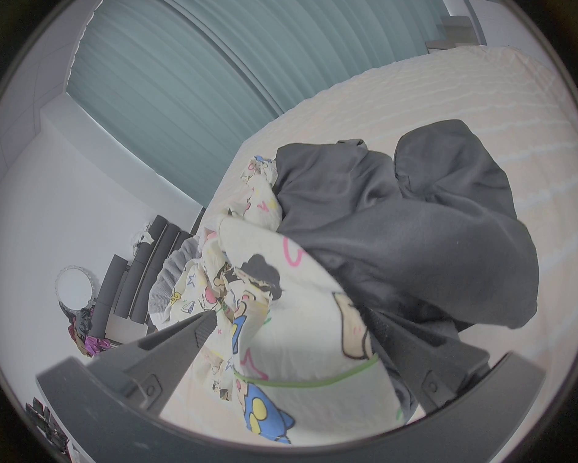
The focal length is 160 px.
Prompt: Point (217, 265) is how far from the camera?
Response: 0.206 meters

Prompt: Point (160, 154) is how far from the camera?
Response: 1.370 meters

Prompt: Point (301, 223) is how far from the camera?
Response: 0.119 meters

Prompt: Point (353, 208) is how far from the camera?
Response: 0.124 meters

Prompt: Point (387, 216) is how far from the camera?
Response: 0.085 meters

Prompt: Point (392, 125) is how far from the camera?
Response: 0.255 meters

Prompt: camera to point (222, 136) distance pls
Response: 1.307 meters

